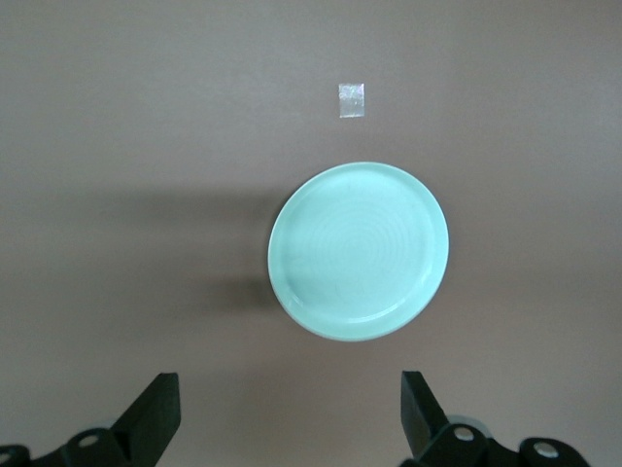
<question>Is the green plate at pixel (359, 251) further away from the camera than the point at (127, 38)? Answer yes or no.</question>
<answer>yes</answer>
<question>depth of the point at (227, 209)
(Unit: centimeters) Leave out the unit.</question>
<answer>35.7</answer>
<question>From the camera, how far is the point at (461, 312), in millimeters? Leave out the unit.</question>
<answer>426</answer>
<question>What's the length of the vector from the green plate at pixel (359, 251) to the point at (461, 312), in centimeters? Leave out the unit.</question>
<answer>14.5</answer>
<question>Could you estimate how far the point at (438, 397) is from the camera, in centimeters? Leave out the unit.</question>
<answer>44.9</answer>
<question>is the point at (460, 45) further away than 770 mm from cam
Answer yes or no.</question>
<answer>no</answer>
